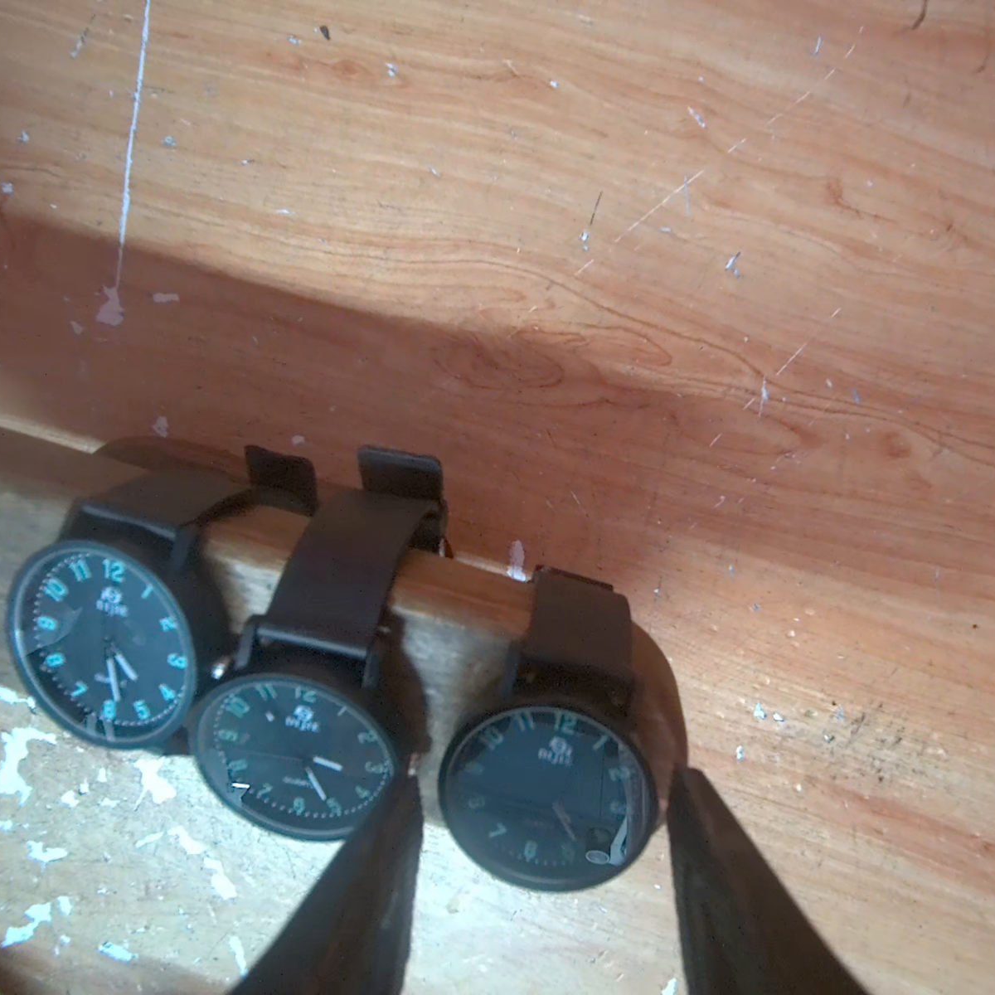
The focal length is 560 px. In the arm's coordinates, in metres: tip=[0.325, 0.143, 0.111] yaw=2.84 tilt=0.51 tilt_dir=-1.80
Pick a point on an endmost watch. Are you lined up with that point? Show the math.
Endmost watch: pixel (545, 793)
Spot straight below the gripper: (552, 791)
Error right in the image: about -0.002 m
Error up in the image: about -0.001 m
Image right, in the arm's axes = (cos(yaw), sin(yaw)) = (cos(2.84), sin(2.84)) = (-0.955, 0.297)
Image up, in the arm's axes = (-sin(yaw), cos(yaw)) = (-0.297, -0.955)
Move = error right * image right + error up * image up = -0.002 * (-0.955, 0.297) + (-0.001) * (-0.297, -0.955) = (0.002, 0.000) m
Target = tip + move = (0.325, 0.143) + (0.002, 0.000) = (0.327, 0.143) m
Length of the move = sqrt(0.002^2 + 0.000^2) = 0.002 m
Lined up (within 0.02 m)? 0.002 < 0.02, so yes
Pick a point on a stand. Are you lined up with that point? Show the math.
Stand: pixel (466, 620)
Spot straight below the gripper: (552, 791)
Error right in the image: about -0.017 m
Error up in the image: about 0.027 m
Image right, in the arm's axes = (cos(yaw), sin(yaw)) = (cos(2.84), sin(2.84)) = (-0.955, 0.297)
Image up, in the arm's axes = (-sin(yaw), cos(yaw)) = (-0.297, -0.955)
Move = error right * image right + error up * image up = -0.017 * (-0.955, 0.297) + 0.027 * (-0.297, -0.955) = (0.008, -0.031) m
Target = tip + move = (0.325, 0.143) + (0.008, -0.031) = (0.333, 0.112) m
Length of the move = sqrt(0.008^2 + (-0.031)^2) = 0.032 m
Lined up (within 0.02 m)? 0.032 >= 0.02, so no
